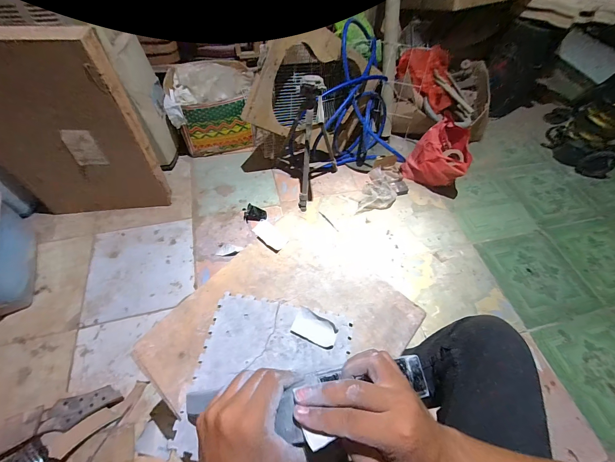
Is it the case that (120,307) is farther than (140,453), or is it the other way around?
(120,307)

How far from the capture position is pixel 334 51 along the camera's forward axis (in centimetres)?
115.9

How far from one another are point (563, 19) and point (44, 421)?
254.8 cm

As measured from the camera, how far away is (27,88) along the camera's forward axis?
883 mm

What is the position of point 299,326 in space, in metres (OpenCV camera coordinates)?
(-0.017, 0.210, 0.627)

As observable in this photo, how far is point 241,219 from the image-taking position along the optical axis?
1278 millimetres

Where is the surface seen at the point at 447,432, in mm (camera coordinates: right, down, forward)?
(129, 186, 262)

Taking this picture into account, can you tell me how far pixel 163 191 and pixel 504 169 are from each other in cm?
174.2

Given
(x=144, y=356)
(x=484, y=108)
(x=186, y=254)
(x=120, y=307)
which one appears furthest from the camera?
(x=484, y=108)

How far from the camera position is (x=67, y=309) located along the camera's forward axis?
1.033m

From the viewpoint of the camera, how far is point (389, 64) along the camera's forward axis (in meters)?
1.379

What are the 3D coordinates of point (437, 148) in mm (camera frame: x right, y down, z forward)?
(585, -371, 1277)

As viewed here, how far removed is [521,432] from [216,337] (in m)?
0.544

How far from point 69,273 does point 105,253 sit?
0.450 ft

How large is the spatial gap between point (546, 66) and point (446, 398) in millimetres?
2651

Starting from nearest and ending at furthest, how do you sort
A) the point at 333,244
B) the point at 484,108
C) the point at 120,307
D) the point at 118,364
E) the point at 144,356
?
1. the point at 144,356
2. the point at 118,364
3. the point at 120,307
4. the point at 333,244
5. the point at 484,108

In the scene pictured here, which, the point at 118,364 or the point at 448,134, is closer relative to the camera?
the point at 118,364

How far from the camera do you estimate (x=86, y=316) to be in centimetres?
101.7

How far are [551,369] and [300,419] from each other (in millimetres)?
1210

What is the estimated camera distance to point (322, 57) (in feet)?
3.848

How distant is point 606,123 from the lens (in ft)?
4.485

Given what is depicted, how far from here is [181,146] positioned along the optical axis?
1.392 meters
